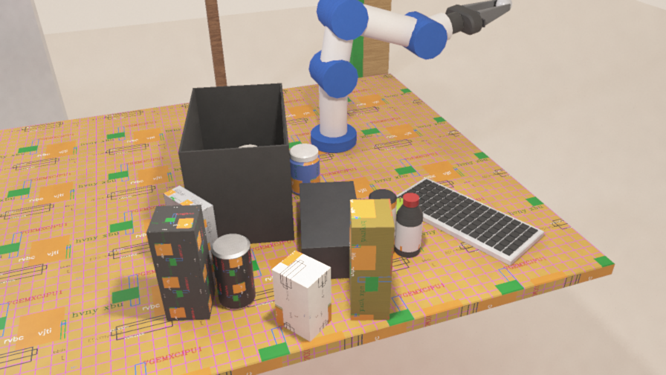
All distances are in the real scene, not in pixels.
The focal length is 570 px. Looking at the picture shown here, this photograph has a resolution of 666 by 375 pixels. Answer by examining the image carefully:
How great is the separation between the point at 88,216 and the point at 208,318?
0.447m

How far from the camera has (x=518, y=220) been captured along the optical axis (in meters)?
1.188

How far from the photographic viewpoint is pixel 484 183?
1.337 meters

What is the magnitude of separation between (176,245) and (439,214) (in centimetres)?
56.7

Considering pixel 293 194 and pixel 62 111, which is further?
pixel 62 111

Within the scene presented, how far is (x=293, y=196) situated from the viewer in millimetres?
1300

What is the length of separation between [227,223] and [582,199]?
2097 mm

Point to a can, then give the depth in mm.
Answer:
(233, 271), 947 mm

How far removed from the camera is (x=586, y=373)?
1.848 m

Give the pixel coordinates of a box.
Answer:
[371, 258]

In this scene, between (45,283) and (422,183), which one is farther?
(422,183)

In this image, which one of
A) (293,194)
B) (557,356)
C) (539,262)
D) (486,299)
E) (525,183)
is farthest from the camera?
(525,183)

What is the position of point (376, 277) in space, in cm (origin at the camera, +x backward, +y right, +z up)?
(-92.2, 7.0, -14.6)

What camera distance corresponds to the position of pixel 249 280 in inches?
38.52

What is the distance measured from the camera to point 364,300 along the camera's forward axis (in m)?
0.949

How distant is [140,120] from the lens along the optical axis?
1.641m

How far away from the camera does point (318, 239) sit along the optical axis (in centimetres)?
103.9

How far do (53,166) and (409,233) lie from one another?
92.5cm

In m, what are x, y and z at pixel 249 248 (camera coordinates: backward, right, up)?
(-0.955, -0.140, -0.102)

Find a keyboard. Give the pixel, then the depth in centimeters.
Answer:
(474, 222), 118.0 centimeters
